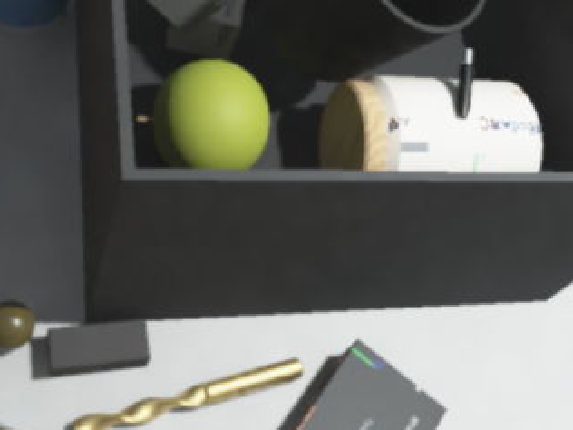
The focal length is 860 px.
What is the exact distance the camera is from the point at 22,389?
46.1 cm

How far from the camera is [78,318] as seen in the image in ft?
1.594

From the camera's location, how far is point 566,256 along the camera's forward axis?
502 millimetres

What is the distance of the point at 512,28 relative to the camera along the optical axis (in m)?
0.598

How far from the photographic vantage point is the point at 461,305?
55.8cm

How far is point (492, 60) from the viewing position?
624 mm

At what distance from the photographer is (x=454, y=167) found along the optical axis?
0.509 metres

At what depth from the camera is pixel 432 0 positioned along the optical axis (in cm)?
50.2

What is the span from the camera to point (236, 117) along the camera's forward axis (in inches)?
19.17
